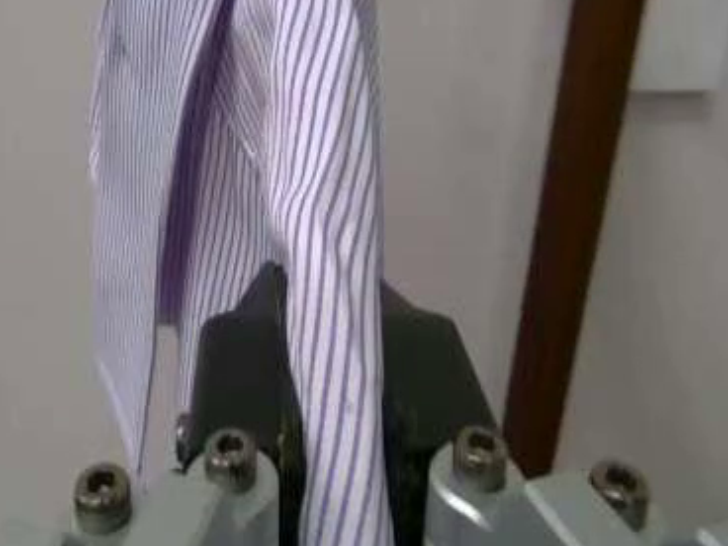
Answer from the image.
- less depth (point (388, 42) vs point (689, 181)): point (388, 42)
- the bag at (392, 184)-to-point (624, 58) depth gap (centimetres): Can't see any bag
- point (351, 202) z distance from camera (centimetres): 12.3
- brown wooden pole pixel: (596, 135)
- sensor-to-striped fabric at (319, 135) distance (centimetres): 12.7
